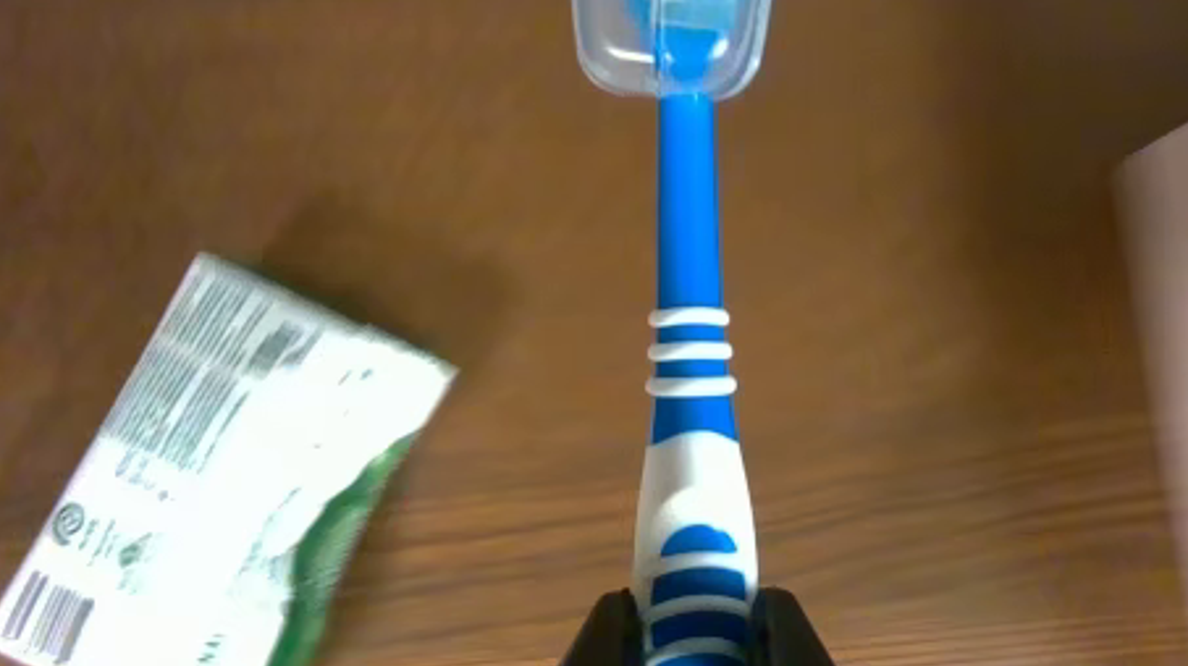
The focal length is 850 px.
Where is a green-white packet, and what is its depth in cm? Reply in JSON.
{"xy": [163, 607], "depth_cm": 16.6}
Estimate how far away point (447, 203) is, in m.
0.218
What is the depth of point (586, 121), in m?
0.227
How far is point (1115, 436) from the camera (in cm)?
23.3
